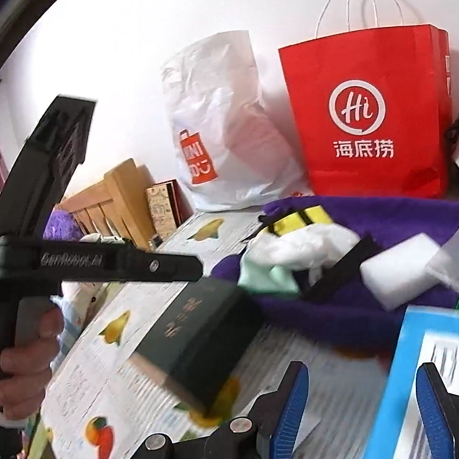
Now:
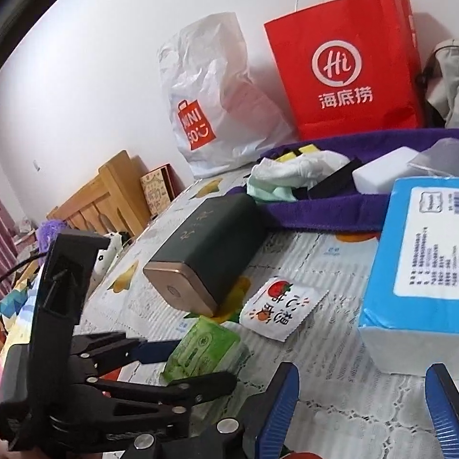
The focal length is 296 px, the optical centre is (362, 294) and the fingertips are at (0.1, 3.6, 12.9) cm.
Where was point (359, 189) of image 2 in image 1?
[367, 290]
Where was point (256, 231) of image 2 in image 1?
[249, 321]
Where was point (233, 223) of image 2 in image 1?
[222, 320]
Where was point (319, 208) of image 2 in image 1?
[318, 317]
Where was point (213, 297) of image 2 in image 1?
[201, 400]
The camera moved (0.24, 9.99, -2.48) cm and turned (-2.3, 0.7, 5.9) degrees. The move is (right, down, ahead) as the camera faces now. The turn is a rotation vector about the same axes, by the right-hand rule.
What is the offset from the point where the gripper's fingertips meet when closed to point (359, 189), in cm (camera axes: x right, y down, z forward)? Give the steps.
Same point in image 1: (367, 290)
Lens distortion: small
Without the rotation = (367, 290) rotated by (2.3, -0.7, -5.9) degrees = (362, 278)
Disparity in y = 278 - 189 = 89 px
Pixels from centre = 278 - 294 = -16 px
Depth = (focal length · move down - pixels from centre · move ahead) / disparity = (296 · 9.99 - (-16) · (-2.48)) / 89 = (2957.04 - 39.68) / 89 = 2917.36 / 89 = 32.8 cm
Right of the camera ≈ -0.3 cm
Down from the camera ≈ -12.1 cm
From the fingertips = (right, down, depth) - fingertips = (-0.3, -12.1, 32.8) - (0.1, 3.6, 12.9) = (-0.4, -15.7, 19.9) cm
If I closed now, would that point be between the fingertips? no
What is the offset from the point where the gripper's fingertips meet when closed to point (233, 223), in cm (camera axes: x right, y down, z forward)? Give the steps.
Same point in image 1: (222, 320)
Lens distortion: too large to triangulate
Estimated depth ≈ 26.6 cm
Right of the camera ≈ -12.7 cm
Down from the camera ≈ -7.0 cm
From the fingertips = (right, down, depth) - fingertips = (-12.7, -7.0, 26.6) - (0.1, 3.6, 12.9) = (-12.8, -10.6, 13.7) cm
If I closed now, would that point be between the fingertips? no
